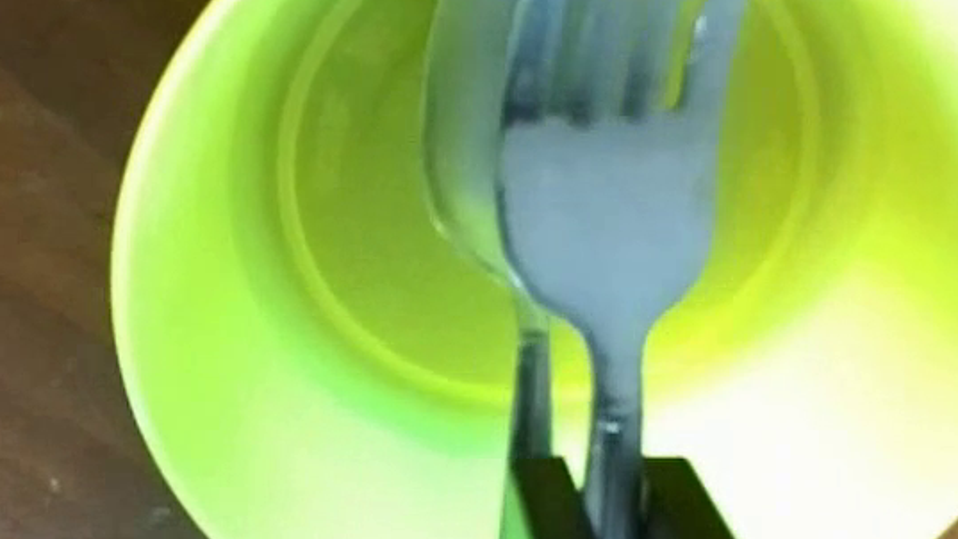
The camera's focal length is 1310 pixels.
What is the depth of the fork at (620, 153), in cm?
16.5
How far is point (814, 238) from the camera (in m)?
0.201
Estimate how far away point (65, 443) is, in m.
0.228
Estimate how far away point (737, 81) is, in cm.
19.3
